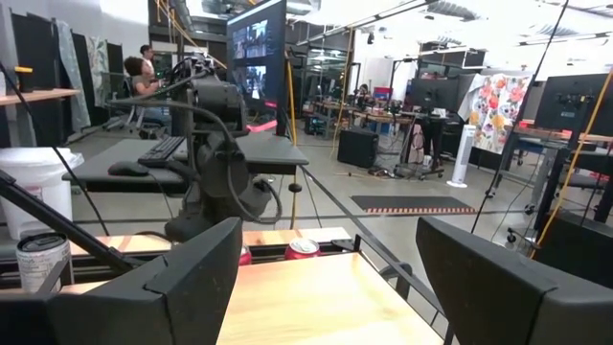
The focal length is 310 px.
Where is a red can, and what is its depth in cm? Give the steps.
Pixel: (303, 247)
Opposite edges: (286, 248), (319, 248)
Size in the image = 319 - 286 = 33 px
Physical size ≈ 5.5 cm
Depth = focal length · physical size / size in the image = 310 · 5.5 / 33 = 51.7 cm
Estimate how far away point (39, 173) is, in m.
2.049
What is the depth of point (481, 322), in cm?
7.4
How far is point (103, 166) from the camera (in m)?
1.037
